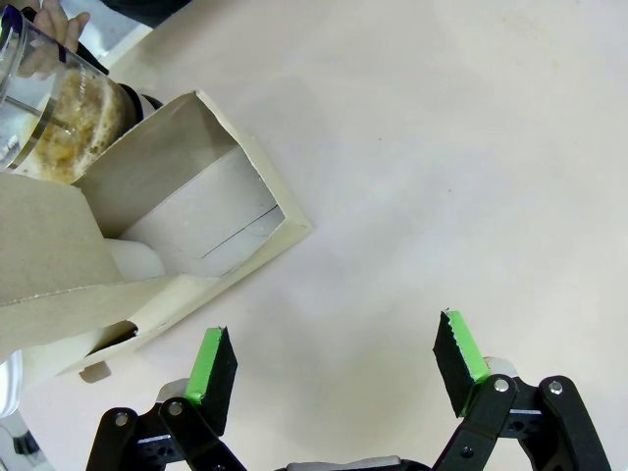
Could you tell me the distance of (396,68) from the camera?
24.3 centimetres

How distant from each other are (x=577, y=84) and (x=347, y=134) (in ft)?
0.676

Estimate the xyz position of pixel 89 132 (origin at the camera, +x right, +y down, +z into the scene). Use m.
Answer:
(-0.131, -0.063, 0.173)

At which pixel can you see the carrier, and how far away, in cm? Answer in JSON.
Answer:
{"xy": [196, 211], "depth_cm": 26.0}

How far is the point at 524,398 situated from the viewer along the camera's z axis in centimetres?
8.2

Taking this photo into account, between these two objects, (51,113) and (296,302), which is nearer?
(51,113)

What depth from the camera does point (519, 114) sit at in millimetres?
226

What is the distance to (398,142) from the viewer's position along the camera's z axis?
24.0cm

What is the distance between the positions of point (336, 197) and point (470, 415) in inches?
7.34

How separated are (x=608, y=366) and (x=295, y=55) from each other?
35.8 centimetres

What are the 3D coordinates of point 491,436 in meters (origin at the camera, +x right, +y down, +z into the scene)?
(0.041, 0.045, 0.066)

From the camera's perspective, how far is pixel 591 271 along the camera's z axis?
8.30 inches

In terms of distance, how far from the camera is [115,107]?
18.7 centimetres

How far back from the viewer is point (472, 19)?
23.5 centimetres

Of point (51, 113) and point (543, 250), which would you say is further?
point (543, 250)

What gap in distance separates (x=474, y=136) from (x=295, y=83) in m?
0.139

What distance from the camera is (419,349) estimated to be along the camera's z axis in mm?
229

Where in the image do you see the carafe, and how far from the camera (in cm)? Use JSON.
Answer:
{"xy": [55, 107], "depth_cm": 14.7}
